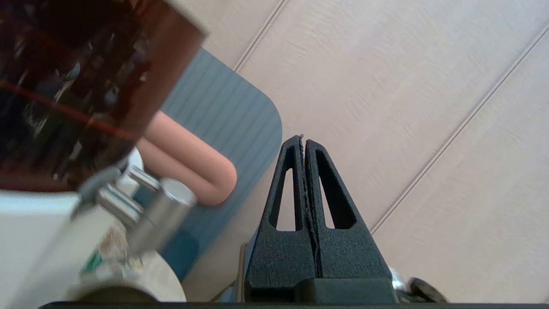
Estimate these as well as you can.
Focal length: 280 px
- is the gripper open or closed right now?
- it's closed
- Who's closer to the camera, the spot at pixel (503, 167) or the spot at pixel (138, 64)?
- the spot at pixel (138, 64)
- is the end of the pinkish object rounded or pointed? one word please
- rounded
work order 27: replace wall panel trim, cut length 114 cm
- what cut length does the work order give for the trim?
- the work order gives a cut length of 114 cm.
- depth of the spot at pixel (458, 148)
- 0.929 m
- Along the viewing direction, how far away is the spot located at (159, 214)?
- 0.191 m
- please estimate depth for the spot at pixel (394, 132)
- 0.929 m
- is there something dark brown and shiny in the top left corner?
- yes, there's a dark brown shiny thing in the top left.
